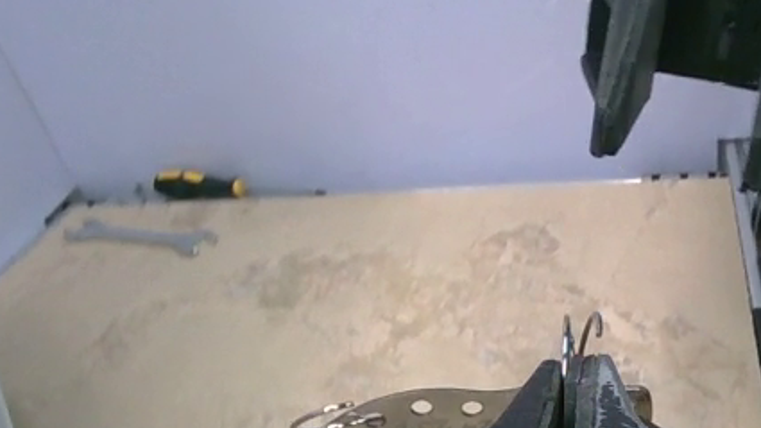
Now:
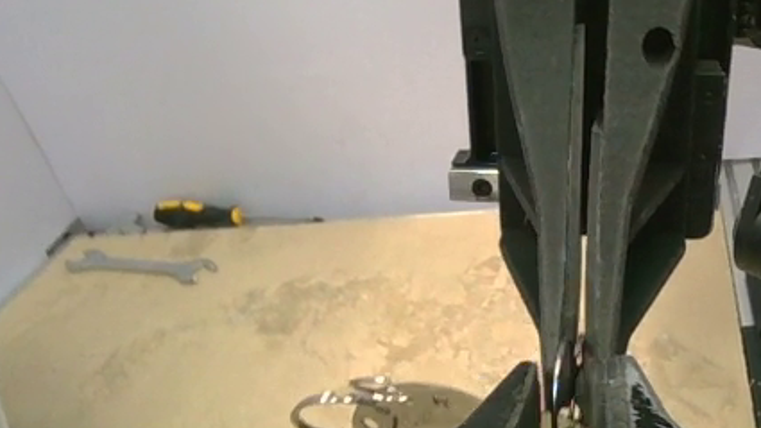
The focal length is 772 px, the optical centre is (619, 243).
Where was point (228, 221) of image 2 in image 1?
[229, 192]
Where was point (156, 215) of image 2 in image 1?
[156, 186]
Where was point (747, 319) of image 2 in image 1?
[758, 301]
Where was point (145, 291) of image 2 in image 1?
[145, 261]
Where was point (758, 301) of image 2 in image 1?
out of view
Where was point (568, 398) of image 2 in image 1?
moved
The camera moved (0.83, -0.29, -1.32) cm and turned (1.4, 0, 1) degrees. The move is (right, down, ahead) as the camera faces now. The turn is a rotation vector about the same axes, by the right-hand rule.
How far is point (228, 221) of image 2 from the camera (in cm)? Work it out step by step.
Match in image 1: (229, 192)
Lens distortion: small
Without the rotation = (229, 192) rotated by (-1.4, 0, -1) degrees = (229, 218)
Shift in y = 218 - 221 = -3 px, too small to triangulate
Depth by eye: about 86.1 cm
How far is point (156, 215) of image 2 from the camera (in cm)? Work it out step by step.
Match in image 1: (156, 186)
Lens distortion: small
Without the rotation = (156, 186) rotated by (-1.4, 0, -1) degrees = (156, 213)
Shift in y = 213 - 215 = -2 px, too small to triangulate
Depth by eye: about 87.0 cm
